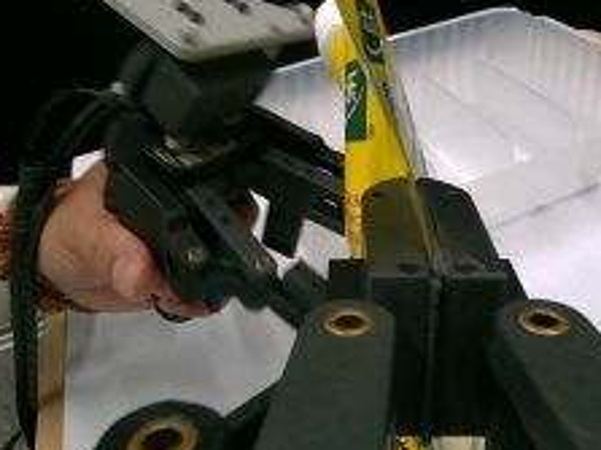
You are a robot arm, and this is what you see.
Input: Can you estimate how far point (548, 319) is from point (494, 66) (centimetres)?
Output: 42.8
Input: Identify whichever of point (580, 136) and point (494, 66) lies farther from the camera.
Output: point (494, 66)
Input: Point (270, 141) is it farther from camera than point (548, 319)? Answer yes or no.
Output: Yes
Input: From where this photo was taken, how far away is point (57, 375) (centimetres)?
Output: 35.6
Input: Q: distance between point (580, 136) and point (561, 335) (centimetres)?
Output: 32.9
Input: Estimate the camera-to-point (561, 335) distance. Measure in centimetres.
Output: 6.5
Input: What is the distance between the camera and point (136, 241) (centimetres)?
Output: 22.6
